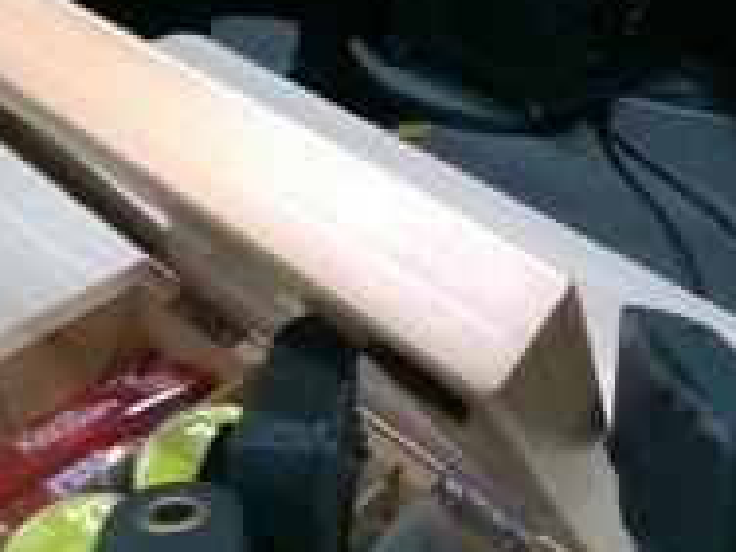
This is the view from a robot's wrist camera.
<question>Nearer to camera: pixel <553, 162>, or pixel <291, 279>?</question>
<answer>Pixel <291, 279>.</answer>
<question>Identify the one closer to the camera: pixel <56, 213> or pixel <644, 115>.</question>
<answer>Closer: pixel <56, 213></answer>
<question>Say the depth of pixel <714, 232>. [feet]</question>
<answer>Pixel <714, 232> sits about 5.4 ft away.</answer>
<question>How far from pixel <714, 232> is pixel <644, 115> (feet)?</question>
<answer>About 1.5 ft, straight-line.</answer>
<question>In this image, is pixel <573, 107> over 3 ft away from the camera? (Y/N)</question>
<answer>Y</answer>
<question>Please report the distance between the lens and pixel <624, 197>. [feet]</question>
<answer>5.7 ft from the camera.</answer>
